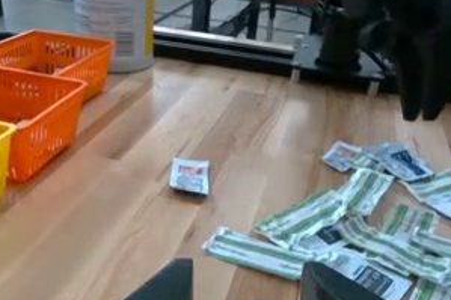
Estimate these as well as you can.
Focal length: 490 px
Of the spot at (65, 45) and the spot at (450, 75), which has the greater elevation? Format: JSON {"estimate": "spot at (450, 75)"}
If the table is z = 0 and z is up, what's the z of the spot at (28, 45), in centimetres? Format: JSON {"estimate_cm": 4.9}
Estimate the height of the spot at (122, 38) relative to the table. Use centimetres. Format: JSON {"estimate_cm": 5.0}
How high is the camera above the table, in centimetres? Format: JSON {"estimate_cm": 21.1}
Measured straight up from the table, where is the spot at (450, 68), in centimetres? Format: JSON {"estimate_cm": 10.3}
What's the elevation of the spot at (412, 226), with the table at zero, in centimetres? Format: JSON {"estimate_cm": 0.0}
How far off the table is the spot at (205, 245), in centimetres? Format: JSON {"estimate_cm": 0.0}
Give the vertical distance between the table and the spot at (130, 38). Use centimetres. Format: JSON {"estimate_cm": 4.9}
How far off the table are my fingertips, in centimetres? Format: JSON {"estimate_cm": 13.8}
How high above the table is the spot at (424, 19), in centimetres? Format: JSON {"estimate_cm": 13.8}
